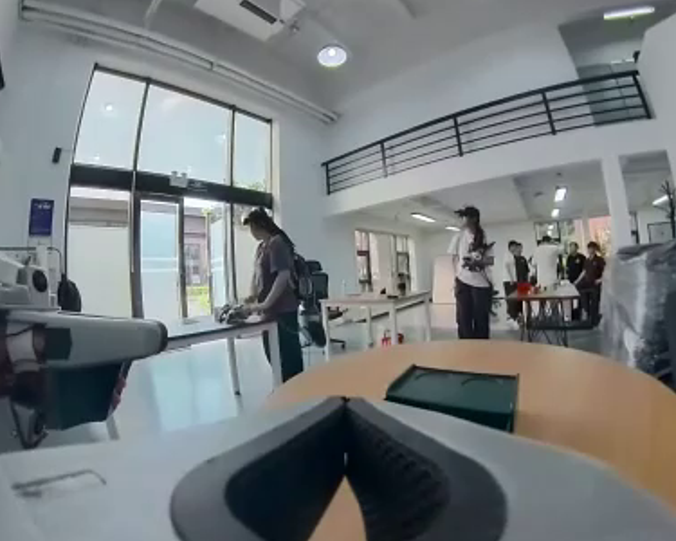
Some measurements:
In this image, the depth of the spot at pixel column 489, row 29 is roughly 3.50 meters.
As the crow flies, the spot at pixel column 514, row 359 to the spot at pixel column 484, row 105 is 4.65 meters.
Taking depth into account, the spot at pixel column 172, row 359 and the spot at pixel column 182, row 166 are 2.99 meters apart.
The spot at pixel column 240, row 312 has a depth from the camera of 1.79 meters.
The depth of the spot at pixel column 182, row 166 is 3.95 meters.
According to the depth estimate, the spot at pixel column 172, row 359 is 3.34 meters from the camera.
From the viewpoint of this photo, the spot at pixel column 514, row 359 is 0.77 meters away.
